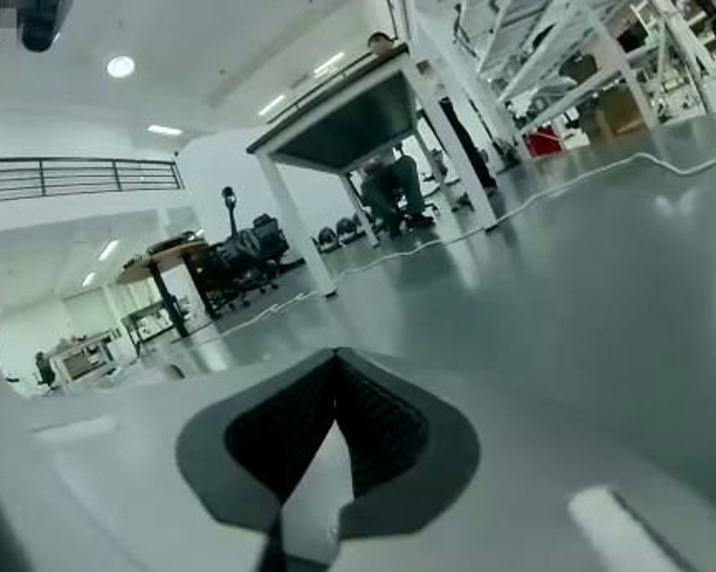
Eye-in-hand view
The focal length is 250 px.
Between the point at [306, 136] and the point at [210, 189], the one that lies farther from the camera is the point at [210, 189].
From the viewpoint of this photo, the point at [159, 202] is 3.75 m away.
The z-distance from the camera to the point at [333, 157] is 1.46 m.
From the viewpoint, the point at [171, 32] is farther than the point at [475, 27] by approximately 0.91 m.
